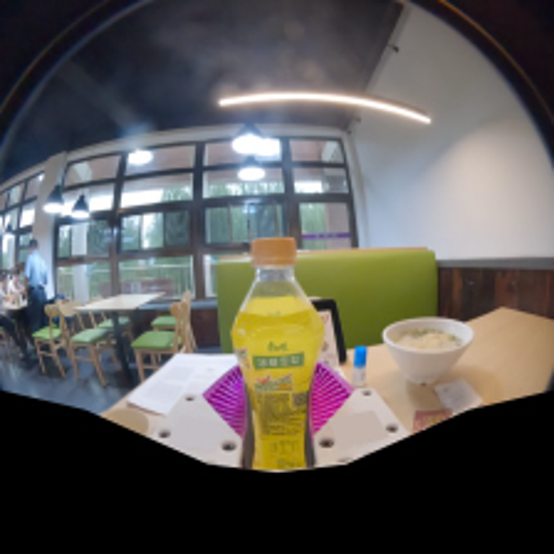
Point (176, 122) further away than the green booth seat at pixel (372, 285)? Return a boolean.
true

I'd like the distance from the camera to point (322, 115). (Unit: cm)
about 250.5 cm

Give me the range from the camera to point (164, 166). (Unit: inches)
about 105.0 in

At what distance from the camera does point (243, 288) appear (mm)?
about 1101 mm

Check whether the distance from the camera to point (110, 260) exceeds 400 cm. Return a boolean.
false

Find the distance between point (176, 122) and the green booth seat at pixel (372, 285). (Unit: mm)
about 3392 mm

